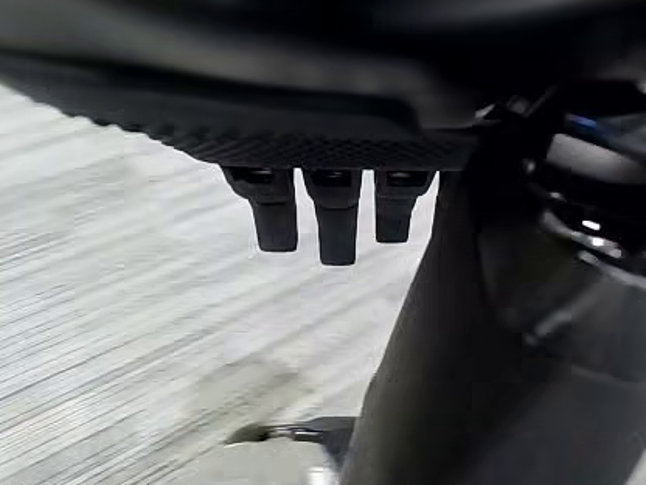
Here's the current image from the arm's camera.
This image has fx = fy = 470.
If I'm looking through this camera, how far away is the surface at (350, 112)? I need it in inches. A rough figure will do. about 3 inches
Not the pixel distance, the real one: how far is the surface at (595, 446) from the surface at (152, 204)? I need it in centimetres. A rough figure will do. about 74 centimetres
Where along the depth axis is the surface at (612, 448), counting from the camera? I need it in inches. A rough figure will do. about 3 inches
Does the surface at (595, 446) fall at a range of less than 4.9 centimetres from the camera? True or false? false
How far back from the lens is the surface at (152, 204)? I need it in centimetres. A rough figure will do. about 75 centimetres
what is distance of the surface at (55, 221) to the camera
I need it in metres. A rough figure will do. about 0.73 metres
